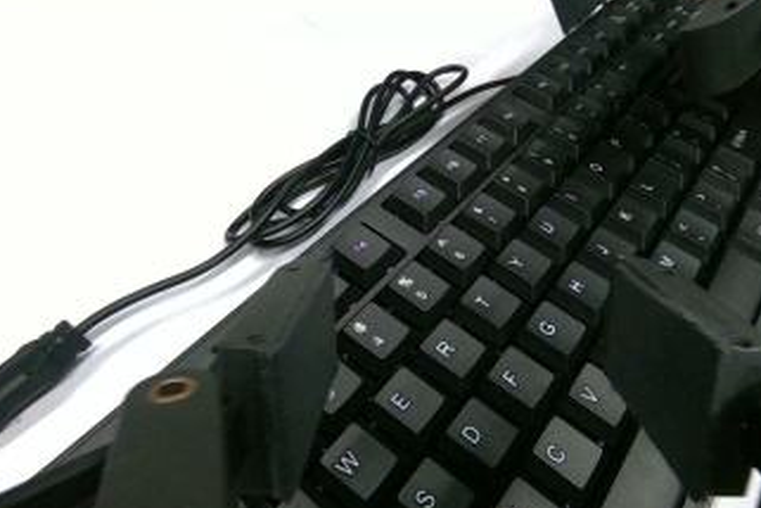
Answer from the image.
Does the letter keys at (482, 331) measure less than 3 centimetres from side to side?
Yep
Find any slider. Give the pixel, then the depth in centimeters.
I don't see any slider in this image.
